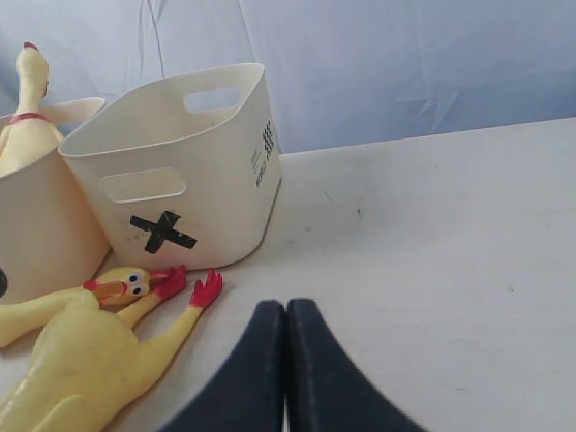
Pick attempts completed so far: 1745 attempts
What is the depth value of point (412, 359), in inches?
14.1 inches
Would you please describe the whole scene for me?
Cream-coloured bins stand on a pale tabletop, and one of them has a dark X-shaped mark on its front. Yellow rubber chickens lie on the table at the left, and another sticks up out of the leftmost bin. A bluish-grey sheet-like backdrop is behind the table, and a dark gripper reaches in from the bottom edge.
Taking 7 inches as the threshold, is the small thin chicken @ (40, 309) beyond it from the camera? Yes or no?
yes
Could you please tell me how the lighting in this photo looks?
Bright and fairly even
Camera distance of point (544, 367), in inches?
13.0 inches
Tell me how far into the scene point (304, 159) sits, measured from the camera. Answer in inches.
26.7 inches
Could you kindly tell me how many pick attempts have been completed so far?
So far, 1745 pick attempts have been completed.
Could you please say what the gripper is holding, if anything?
Nothing
